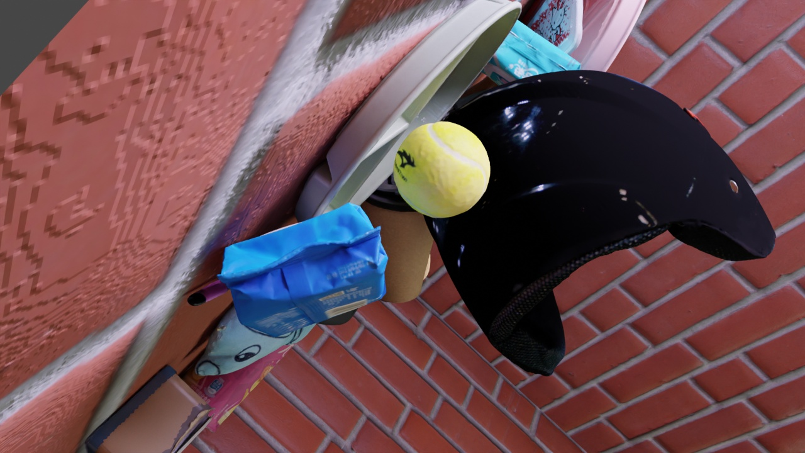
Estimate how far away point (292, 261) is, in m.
0.348
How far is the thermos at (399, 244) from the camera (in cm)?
59.3
